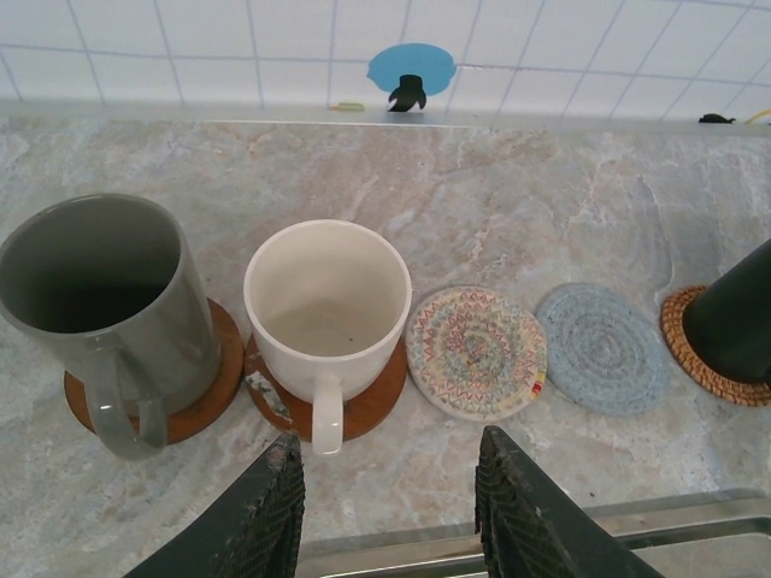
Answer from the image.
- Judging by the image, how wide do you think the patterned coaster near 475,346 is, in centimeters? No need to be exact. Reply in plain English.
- It measures about 10cm.
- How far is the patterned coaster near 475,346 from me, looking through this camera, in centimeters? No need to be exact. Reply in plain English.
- Around 34cm.
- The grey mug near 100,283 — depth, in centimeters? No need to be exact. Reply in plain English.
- Roughly 26cm from the viewpoint.
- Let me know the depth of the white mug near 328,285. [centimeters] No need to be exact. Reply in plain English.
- Estimated at 29cm.
